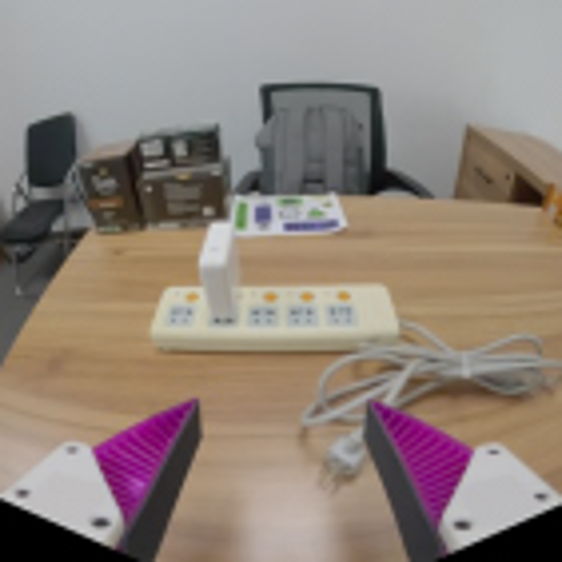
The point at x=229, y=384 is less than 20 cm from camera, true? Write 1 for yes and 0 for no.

0

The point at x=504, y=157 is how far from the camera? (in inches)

The camera is 38.2 in from the point at x=504, y=157.

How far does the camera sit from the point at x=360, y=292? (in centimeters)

I'd estimate 39.0 cm.

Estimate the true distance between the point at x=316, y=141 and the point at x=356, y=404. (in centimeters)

Close to 87.8 cm.

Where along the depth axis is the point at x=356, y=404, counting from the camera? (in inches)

Maybe 9.3 in.

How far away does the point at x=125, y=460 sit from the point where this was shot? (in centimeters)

Looks like 9.7 cm.

